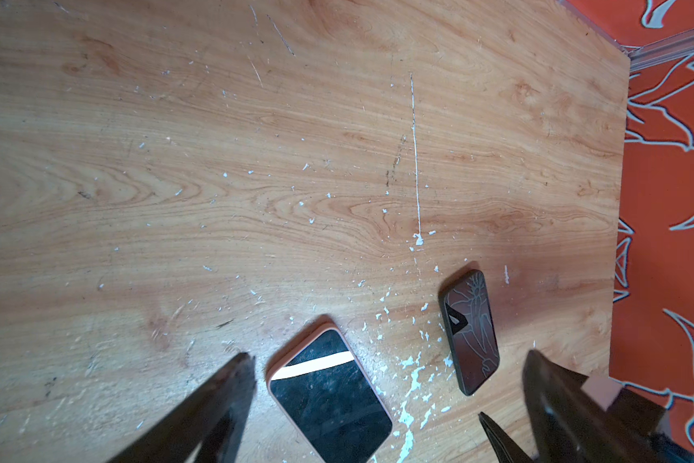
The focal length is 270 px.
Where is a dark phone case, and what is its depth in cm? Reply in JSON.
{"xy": [463, 297], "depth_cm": 35.0}
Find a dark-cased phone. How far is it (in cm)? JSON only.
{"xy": [320, 387], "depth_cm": 25.8}
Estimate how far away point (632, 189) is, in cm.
63.6
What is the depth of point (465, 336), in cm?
35.4
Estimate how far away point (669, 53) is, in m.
0.578
